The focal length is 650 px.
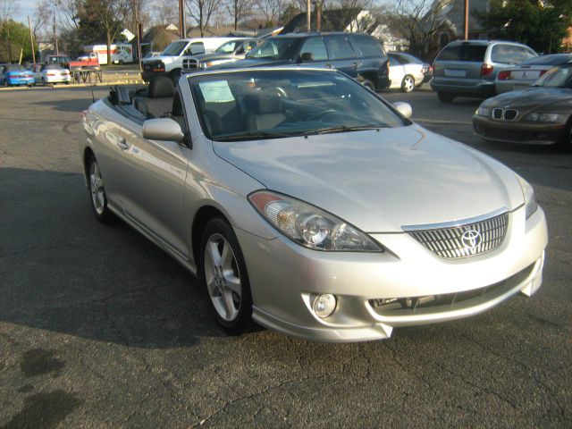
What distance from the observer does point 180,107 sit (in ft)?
15.5

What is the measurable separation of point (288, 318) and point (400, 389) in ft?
2.07

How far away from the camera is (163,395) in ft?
10.1

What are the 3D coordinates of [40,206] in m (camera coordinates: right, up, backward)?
(-2.63, 0.08, -6.94)

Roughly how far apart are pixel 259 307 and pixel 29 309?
68.9 inches

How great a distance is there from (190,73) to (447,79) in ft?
42.1

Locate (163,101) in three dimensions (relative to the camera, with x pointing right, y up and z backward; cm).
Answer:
(-108, 99, -567)

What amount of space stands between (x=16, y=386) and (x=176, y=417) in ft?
2.95

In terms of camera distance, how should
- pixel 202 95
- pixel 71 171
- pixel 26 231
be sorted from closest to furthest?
pixel 202 95 → pixel 26 231 → pixel 71 171

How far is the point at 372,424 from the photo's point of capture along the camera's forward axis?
110 inches

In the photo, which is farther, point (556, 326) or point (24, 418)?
point (556, 326)

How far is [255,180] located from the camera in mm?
3438

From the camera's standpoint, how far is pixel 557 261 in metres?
4.77

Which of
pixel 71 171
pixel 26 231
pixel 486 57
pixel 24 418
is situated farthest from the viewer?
pixel 486 57

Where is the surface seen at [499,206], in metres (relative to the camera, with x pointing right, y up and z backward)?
(1.12, 0.04, -3.39)

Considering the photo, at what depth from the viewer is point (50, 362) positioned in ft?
11.3

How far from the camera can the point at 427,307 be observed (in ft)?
10.3

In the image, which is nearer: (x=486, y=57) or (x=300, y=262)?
(x=300, y=262)

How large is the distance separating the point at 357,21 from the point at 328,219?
4648 cm

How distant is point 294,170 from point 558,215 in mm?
3547

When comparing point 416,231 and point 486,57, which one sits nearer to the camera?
point 416,231

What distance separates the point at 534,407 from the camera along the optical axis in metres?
2.88

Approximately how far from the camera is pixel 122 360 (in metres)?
3.43
